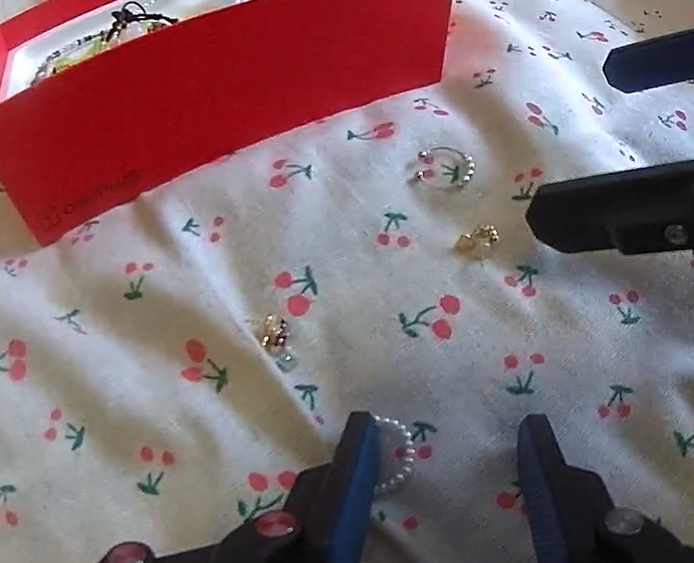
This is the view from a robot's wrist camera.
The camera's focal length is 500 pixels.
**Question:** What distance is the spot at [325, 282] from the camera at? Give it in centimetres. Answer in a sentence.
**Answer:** The estimated depth of the spot at [325, 282] from the camera is 14.2 cm.

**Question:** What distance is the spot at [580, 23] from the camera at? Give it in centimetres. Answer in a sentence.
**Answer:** The estimated depth of the spot at [580, 23] from the camera is 22.9 cm.

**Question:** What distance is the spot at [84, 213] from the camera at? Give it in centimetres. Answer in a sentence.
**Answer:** The estimated depth of the spot at [84, 213] from the camera is 16.0 cm.

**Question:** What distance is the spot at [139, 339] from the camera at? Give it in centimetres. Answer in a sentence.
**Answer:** The estimated depth of the spot at [139, 339] from the camera is 13.3 cm.

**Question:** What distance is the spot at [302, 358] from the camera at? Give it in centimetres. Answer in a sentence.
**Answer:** The estimated depth of the spot at [302, 358] from the camera is 12.9 cm.

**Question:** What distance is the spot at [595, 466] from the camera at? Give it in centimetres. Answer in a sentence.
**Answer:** The estimated depth of the spot at [595, 466] from the camera is 10.6 cm.

